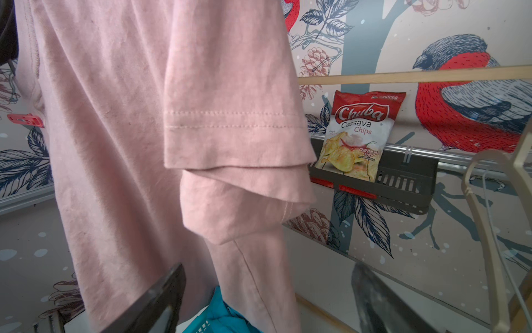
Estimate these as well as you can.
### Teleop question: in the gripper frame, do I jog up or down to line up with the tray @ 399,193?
Down

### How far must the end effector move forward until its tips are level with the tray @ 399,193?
28.3 centimetres

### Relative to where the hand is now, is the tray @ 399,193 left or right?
Right

